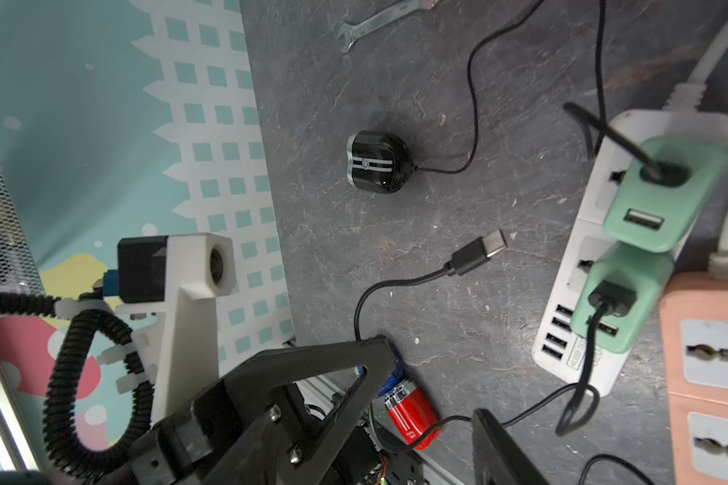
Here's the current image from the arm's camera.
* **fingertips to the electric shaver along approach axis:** 0.25 m
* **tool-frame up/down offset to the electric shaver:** Up by 0.04 m
